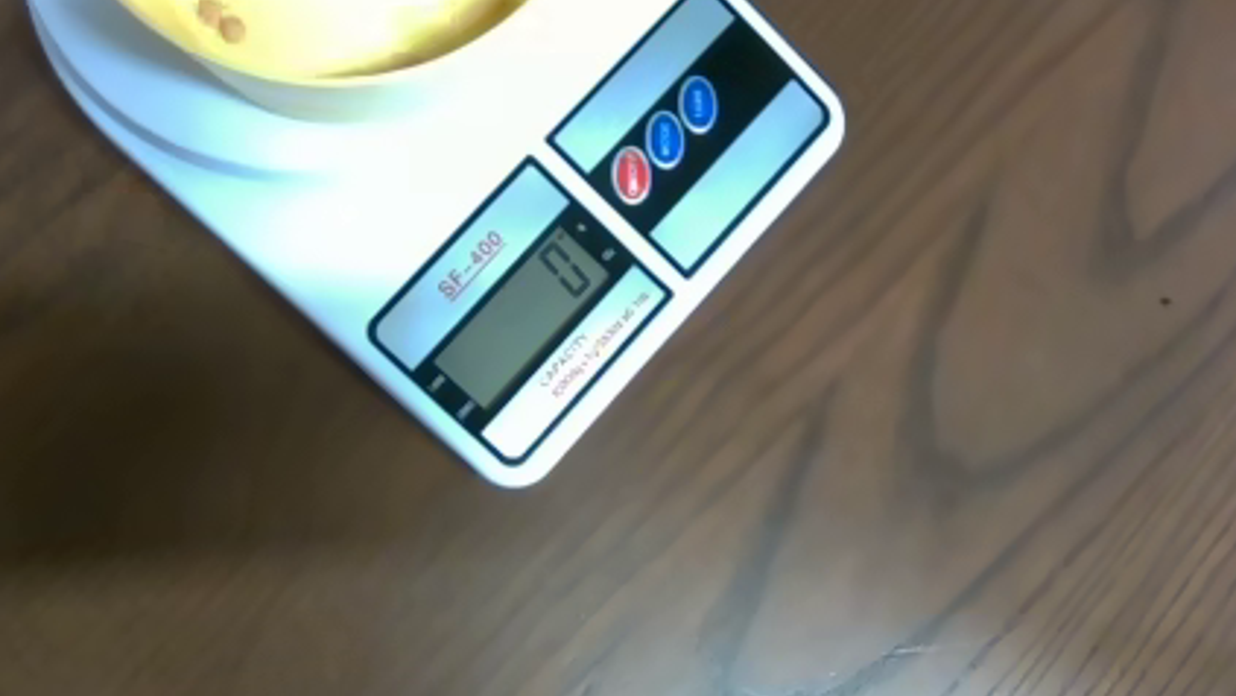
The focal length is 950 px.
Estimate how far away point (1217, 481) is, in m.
0.294
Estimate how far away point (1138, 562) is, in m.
0.289
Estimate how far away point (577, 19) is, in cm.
26.4
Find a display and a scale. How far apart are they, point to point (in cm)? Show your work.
Display: pixel (559, 279), depth ≈ 26.3 cm
Scale: pixel (501, 232), depth ≈ 26.0 cm
Offset in the image plane ≈ 2.0 cm
Depth offset = 26.3 - 26.0 = 0.3 cm
Total distance = sqrt(offset in the image plane^2 + depth offset^2) = sqrt(2.0^2 + 0.3^2) = 2.0 cm
